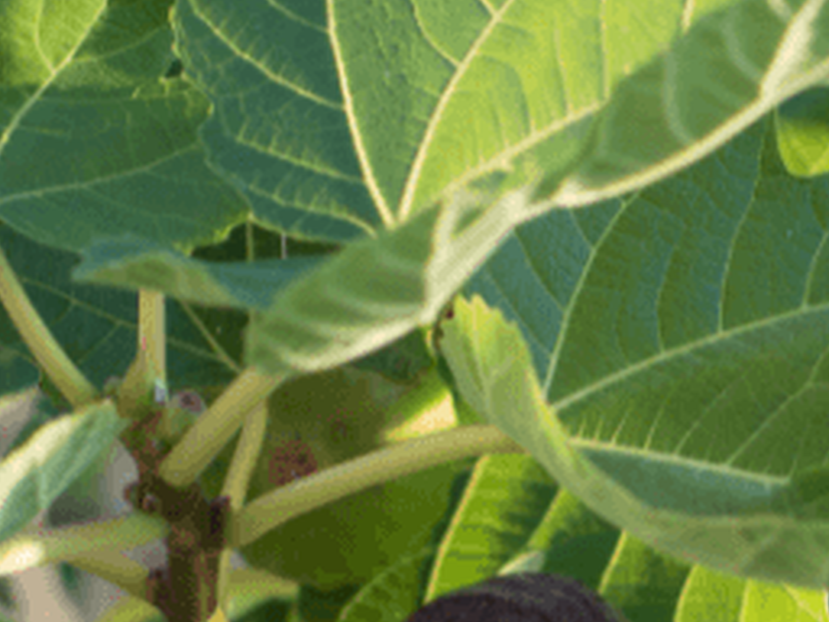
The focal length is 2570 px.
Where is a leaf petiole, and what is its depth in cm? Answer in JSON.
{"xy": [218, 426], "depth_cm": 38.0}
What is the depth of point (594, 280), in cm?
39.7
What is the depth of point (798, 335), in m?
0.389
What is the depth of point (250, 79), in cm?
37.1
